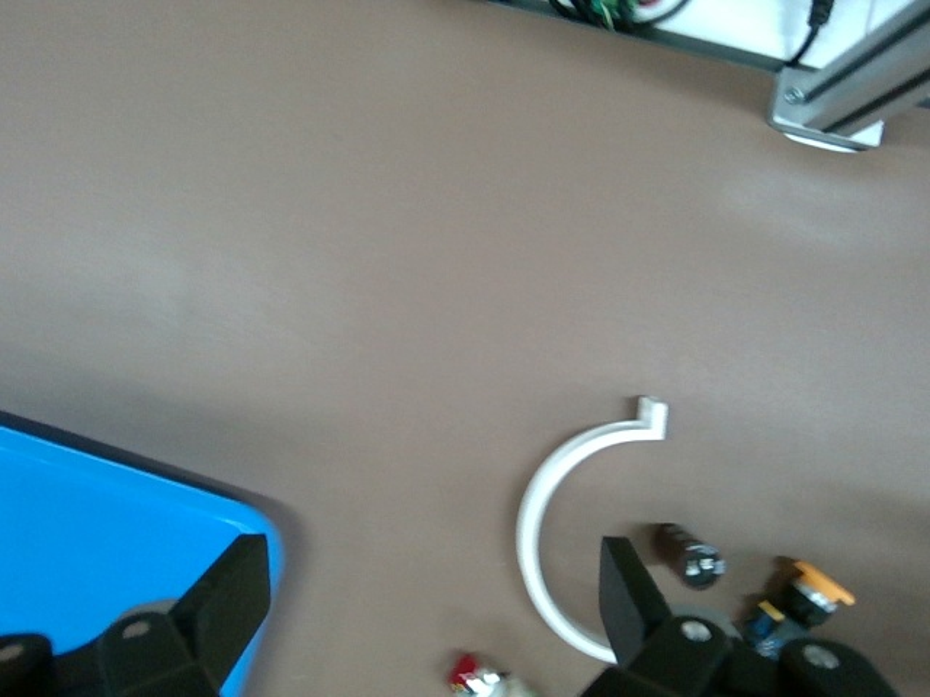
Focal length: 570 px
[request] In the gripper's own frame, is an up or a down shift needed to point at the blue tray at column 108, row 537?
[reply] Down
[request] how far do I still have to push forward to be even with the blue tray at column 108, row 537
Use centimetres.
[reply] 20.4 centimetres
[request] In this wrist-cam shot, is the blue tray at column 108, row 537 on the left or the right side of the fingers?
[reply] Left
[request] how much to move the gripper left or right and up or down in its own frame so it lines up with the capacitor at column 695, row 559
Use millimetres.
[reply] Right by 149 millimetres and down by 80 millimetres
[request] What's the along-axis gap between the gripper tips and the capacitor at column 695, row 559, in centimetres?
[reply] 17.5 centimetres
